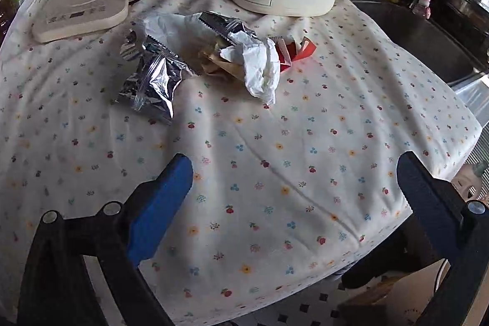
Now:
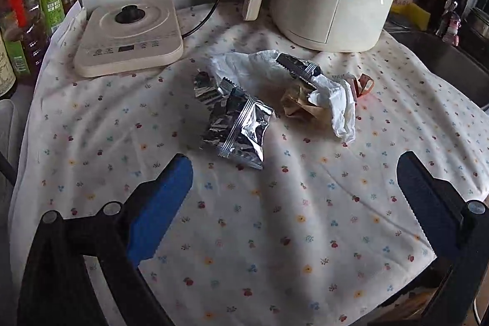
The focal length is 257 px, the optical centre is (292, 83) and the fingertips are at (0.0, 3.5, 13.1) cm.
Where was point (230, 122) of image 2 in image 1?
[141, 75]
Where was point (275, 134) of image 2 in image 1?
[191, 91]
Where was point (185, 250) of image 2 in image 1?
[89, 196]
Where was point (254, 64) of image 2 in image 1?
[188, 25]
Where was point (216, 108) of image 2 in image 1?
[139, 65]
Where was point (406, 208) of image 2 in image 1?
[326, 182]
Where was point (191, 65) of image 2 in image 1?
[129, 27]
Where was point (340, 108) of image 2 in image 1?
[256, 65]
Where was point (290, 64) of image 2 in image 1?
[212, 21]
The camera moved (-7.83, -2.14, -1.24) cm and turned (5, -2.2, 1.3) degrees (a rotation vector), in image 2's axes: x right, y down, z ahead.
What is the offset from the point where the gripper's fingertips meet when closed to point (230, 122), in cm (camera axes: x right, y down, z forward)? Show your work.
Same point in image 1: (141, 75)
Lens distortion: too large to triangulate
Depth ~ 23.2 cm
Right of the camera ~ -5.8 cm
Down from the camera ~ 3.6 cm
From the fingertips = (right, down, depth) - fingertips = (-5.8, 3.6, 23.2) - (0.0, 3.5, 13.1) = (-5.8, 0.1, 10.1) cm
Would the fingertips close on that exact spot? no
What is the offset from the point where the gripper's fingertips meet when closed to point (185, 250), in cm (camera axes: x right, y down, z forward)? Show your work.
Same point in image 1: (89, 196)
Lens distortion: too large to triangulate
Depth ~ 16.1 cm
Right of the camera ~ -8.7 cm
Down from the camera ~ 13.5 cm
From the fingertips = (right, down, depth) - fingertips = (-8.7, 13.5, 16.1) - (0.0, 3.5, 13.1) = (-8.7, 10.0, 3.0) cm
Would the fingertips close on that exact spot? no
